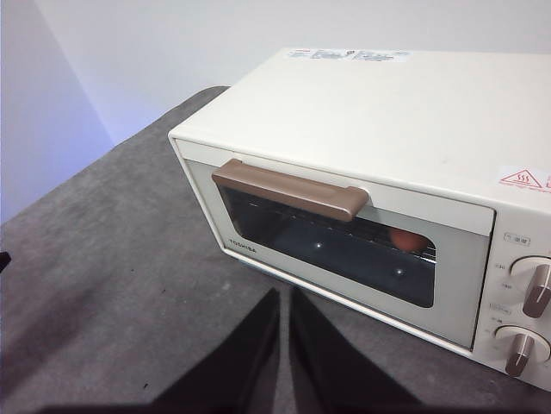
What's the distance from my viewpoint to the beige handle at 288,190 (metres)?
The depth is 0.295 metres.
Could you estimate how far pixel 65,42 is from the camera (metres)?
I'd say 1.245 metres.
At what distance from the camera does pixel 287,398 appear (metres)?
I'd say 0.366 metres.
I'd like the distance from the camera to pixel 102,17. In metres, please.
Estimated at 1.064 metres.
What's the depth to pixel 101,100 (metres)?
1.366 metres or so.
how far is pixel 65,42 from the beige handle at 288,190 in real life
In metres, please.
Estimated: 1.283 metres.
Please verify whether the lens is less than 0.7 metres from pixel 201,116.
Yes.
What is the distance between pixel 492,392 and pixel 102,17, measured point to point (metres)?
Roughly 1.198 metres.
